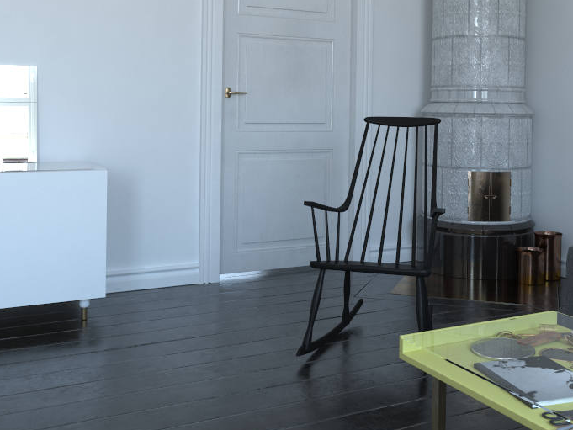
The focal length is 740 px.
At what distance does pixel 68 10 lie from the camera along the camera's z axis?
3.96 meters

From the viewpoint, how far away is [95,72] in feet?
13.3

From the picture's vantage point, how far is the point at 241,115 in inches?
178

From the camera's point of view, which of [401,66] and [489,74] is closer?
[489,74]

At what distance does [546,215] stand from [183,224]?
2.31m

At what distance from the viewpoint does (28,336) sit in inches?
138

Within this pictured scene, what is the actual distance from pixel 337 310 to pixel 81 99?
178cm

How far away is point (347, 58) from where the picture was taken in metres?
4.78

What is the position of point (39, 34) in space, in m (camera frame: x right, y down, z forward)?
(-1.31, -0.96, 3.91)

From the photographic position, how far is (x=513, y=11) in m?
4.46

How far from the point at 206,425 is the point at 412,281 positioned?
2.24 meters

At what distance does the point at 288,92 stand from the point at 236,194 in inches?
28.1

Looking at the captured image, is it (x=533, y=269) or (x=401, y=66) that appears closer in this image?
(x=533, y=269)

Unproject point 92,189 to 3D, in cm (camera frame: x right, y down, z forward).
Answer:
(-92, -13, 360)

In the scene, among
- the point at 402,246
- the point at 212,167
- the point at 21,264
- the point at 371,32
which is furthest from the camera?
the point at 402,246

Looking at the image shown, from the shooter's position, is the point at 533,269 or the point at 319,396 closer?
the point at 319,396

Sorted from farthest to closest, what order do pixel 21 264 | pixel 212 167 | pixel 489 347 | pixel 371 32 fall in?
pixel 489 347
pixel 371 32
pixel 212 167
pixel 21 264

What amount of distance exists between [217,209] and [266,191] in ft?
1.21

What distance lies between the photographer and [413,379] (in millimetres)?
2952

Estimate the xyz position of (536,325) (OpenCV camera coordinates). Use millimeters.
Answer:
(3374, 1479, 10108)

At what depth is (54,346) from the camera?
3.37 metres

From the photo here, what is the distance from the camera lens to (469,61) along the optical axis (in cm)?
448

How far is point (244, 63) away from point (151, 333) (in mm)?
1773
